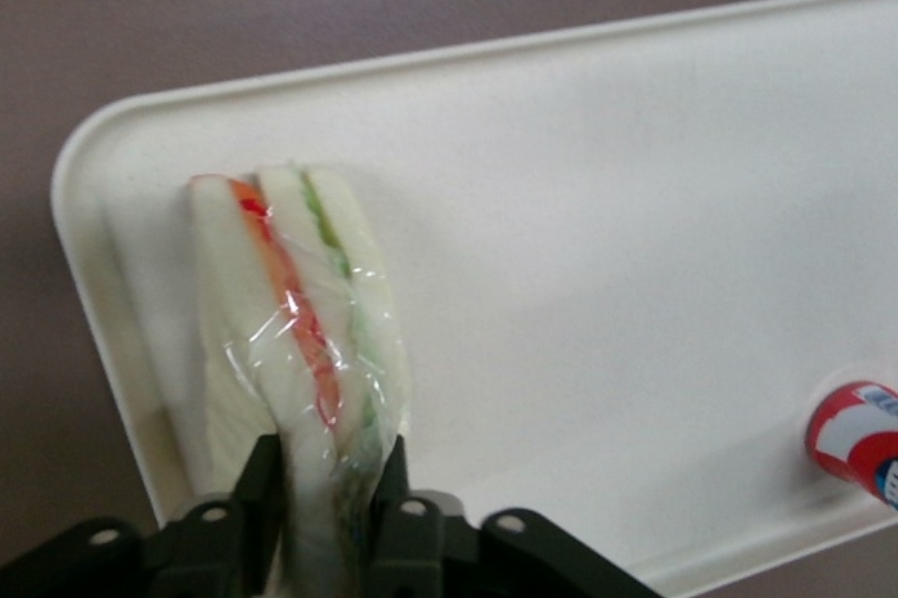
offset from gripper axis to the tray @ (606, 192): Right by 3.6 inches, then up by 2.6 inches
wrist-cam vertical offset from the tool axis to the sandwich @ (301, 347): Up by 1.4 inches
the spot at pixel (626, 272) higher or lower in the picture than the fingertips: Higher
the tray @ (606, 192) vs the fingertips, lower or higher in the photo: Higher
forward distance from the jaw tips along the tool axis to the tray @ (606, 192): 3.4 inches
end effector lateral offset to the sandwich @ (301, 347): Left by 0.5 inches
